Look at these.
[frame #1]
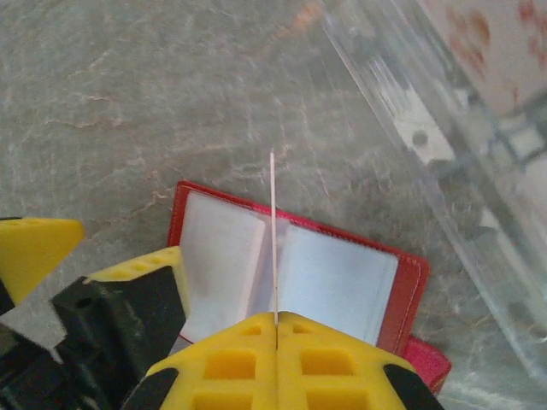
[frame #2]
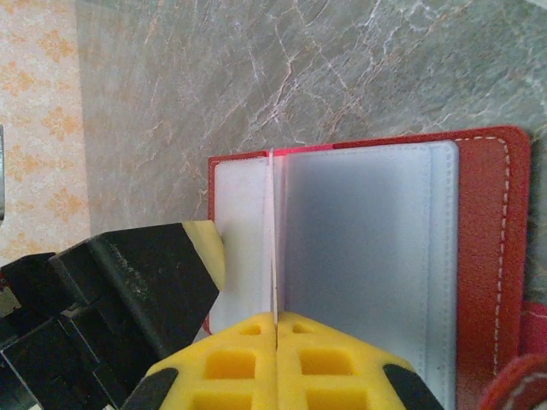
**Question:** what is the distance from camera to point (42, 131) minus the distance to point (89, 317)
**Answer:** 44.7 cm.

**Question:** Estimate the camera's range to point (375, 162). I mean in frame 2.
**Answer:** It's roughly 10.5 cm from the lens.

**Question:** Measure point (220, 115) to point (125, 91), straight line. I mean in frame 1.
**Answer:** It's about 9.0 cm.

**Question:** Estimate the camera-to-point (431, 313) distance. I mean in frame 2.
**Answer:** Roughly 9.2 cm from the viewpoint.

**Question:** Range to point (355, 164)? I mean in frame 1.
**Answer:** It's about 17.4 cm away.

